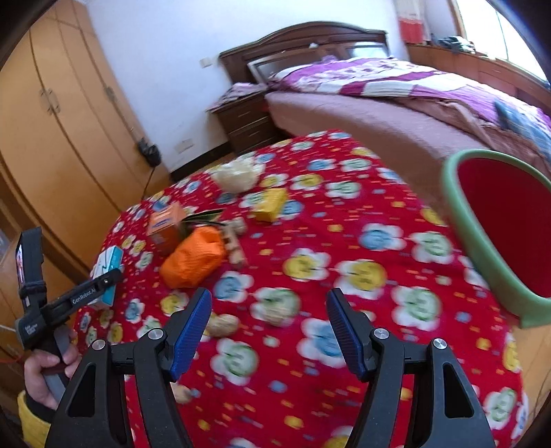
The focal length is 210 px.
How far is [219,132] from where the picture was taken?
71.09 inches

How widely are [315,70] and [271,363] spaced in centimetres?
181.4

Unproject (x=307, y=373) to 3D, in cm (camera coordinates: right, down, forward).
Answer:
(2.5, 9.5, 12.3)

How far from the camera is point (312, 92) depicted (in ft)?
3.644

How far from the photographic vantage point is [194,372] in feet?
0.480

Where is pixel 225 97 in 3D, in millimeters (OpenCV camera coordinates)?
(-388, -1168, 1489)

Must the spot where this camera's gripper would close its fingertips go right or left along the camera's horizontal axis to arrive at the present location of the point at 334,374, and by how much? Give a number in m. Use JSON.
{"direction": "right", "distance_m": 0.041}

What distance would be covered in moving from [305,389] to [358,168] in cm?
25.4

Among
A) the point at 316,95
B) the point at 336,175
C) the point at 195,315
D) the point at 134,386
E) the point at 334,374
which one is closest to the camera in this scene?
the point at 195,315

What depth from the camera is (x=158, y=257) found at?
10.67 inches

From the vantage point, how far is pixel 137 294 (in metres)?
0.233

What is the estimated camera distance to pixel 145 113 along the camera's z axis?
1.423m

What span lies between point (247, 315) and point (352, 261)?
0.100 metres

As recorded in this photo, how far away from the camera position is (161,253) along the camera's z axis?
26.6cm

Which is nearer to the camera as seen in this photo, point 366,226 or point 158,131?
point 366,226

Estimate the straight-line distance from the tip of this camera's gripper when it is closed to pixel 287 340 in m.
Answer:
0.046

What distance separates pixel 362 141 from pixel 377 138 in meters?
0.095

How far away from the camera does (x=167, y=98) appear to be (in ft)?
4.684

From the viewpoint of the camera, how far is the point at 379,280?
0.494 feet

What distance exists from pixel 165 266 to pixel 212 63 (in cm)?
197.7

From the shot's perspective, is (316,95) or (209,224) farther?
(316,95)

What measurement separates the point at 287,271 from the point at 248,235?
0.074 meters

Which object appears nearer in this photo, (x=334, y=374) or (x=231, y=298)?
(x=334, y=374)

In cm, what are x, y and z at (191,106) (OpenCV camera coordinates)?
(-71.1, -116.3, 156.2)

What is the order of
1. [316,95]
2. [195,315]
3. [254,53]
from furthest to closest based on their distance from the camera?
1. [254,53]
2. [316,95]
3. [195,315]

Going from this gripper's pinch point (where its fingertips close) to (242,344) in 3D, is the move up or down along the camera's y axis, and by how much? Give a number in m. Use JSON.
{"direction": "down", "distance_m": 0.050}

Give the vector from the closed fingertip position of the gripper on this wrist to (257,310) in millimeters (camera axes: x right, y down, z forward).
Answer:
(-13, 26, 41)
